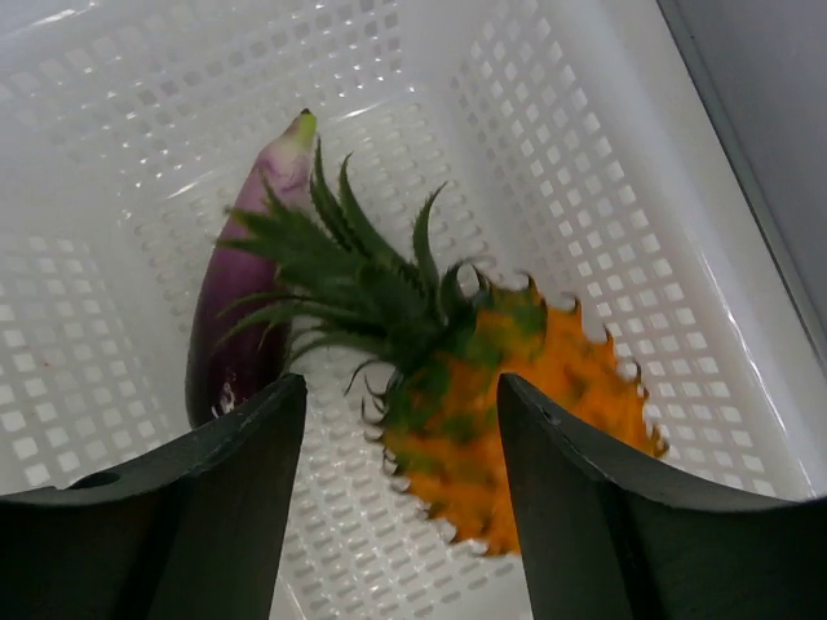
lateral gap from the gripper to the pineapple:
left 8 mm
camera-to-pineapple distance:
204 mm
